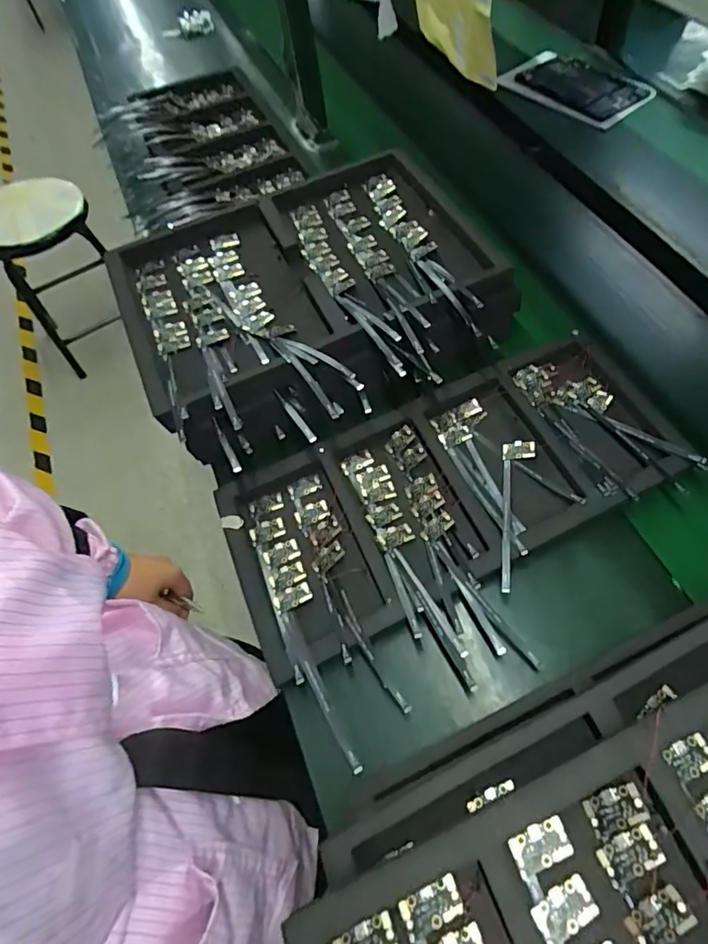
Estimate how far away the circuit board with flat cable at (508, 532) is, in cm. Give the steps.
Opposite edges: (515, 440), (510, 592)
Real size: about 16.2 cm
Size in the image = sqrt((515 - 510)^2 + (592 - 440)^2) = 152 px
Focal length: about 520 px
Depth = focal length * real size / size in the image = 520 * 16.2 / 152 = 55.4 cm
